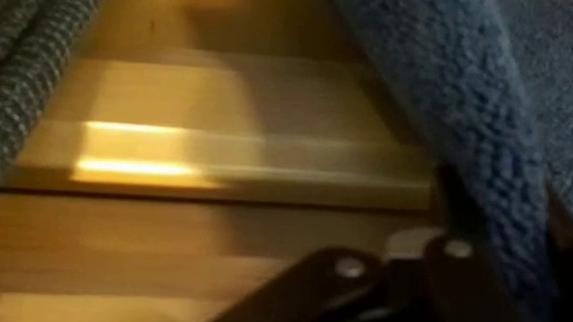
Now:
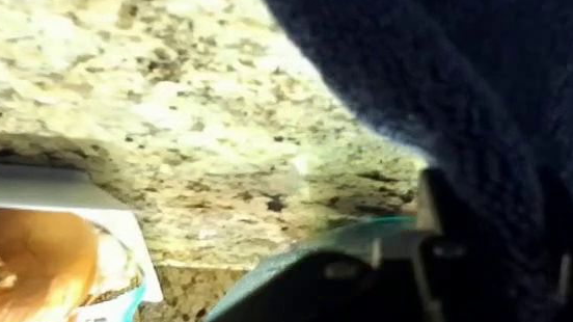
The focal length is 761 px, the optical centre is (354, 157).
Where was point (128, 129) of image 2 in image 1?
out of view
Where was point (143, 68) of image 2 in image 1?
out of view
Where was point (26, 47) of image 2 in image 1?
out of view
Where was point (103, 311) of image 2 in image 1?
out of view
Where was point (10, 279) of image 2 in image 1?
out of view
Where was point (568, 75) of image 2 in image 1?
moved
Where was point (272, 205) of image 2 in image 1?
out of view
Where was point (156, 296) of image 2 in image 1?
out of view
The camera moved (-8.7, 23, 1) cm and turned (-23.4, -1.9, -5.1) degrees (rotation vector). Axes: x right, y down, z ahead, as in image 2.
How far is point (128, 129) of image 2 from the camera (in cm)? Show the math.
Match in image 1: out of view, so can't triangulate
Depth by eye ≈ 36.1 cm
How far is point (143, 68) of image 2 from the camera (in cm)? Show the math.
Match in image 1: out of view, so can't triangulate
Depth by eye ≈ 30.2 cm
